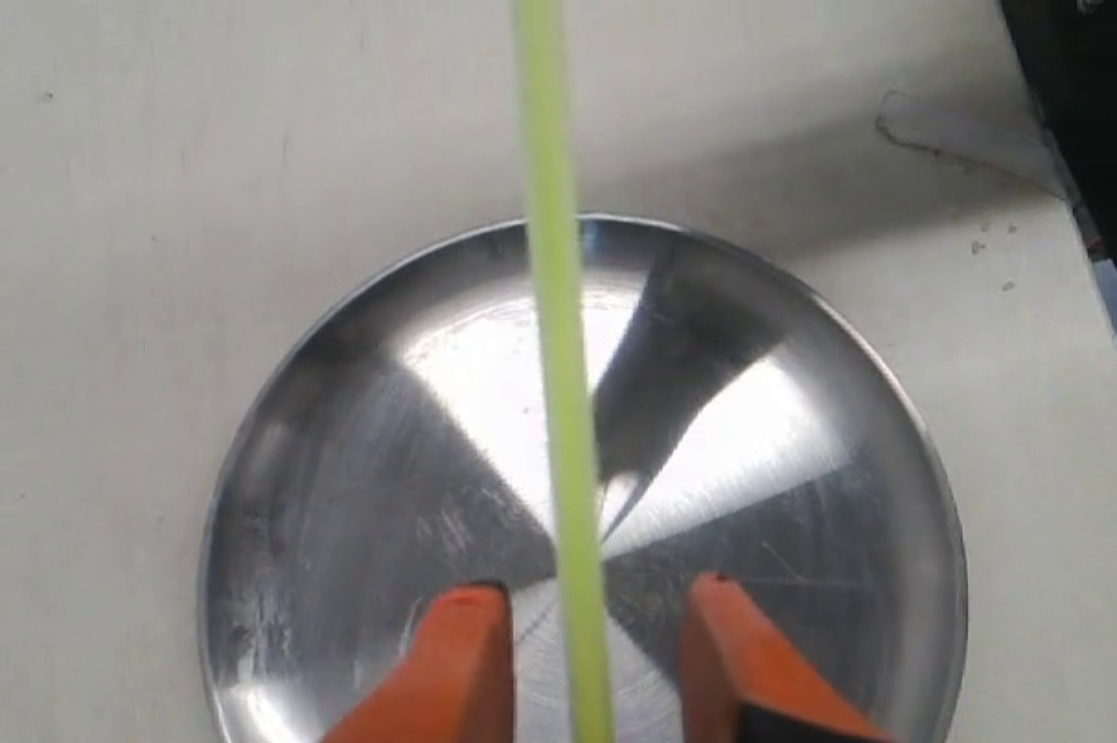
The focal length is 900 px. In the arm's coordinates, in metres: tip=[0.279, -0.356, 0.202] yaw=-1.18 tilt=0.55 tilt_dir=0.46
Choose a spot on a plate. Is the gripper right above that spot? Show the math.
Plate: at (367, 495)
Where the gripper would land: (614, 599)
Gap right in the picture ≈ -0.091 m
Gap up in the picture ≈ 0.036 m
Picture right, in the arm's axes = (cos(yaw), sin(yaw)) = (cos(-1.18), sin(-1.18)) = (0.381, -0.925)
Picture up, in the arm's axes = (-sin(yaw), cos(yaw)) = (0.925, 0.381)
Move = gap right * picture right + gap up * picture up = -0.091 * (0.381, -0.925) + 0.036 * (0.925, 0.381) = (-0.001, 0.098) m
Goal = tip + move = (0.279, -0.356) + (-0.001, 0.098) = (0.278, -0.258) m
Length of the move = sqrt((-0.001)^2 + 0.098^2) = 0.098 m
Lined up (within 0.02 m)? 0.098 >= 0.02, so no
